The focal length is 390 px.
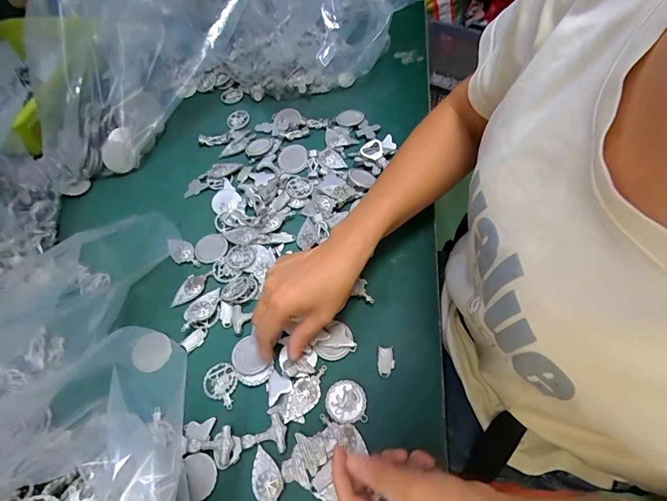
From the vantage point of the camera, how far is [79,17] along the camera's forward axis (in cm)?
62.4

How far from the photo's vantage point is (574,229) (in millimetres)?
212

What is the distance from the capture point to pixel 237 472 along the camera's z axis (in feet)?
1.122

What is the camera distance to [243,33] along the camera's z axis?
1.963 feet

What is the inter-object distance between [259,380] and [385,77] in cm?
45.9

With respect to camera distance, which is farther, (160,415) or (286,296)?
(160,415)

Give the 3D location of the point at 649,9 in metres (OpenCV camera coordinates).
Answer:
(0.154, -0.118, 0.190)

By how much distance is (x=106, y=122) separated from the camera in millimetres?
560

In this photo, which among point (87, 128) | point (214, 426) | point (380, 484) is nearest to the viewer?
point (380, 484)

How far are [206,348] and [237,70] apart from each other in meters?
0.444

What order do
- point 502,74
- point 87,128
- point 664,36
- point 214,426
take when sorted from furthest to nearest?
point 87,128
point 214,426
point 502,74
point 664,36

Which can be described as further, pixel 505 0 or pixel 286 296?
pixel 505 0

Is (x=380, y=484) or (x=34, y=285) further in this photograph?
(x=34, y=285)

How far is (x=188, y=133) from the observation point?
0.552 m

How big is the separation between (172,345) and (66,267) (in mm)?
163

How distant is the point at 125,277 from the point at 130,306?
0.051 m

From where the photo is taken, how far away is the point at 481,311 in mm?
284

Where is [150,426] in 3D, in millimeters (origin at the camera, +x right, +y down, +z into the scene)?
(-171, 165, 363)

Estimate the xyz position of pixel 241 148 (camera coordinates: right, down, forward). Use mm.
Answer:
(-131, -145, 556)

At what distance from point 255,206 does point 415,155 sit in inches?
8.16

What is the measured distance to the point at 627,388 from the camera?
7.41 inches

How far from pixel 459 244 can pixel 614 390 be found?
0.298m

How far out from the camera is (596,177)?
7.94 inches
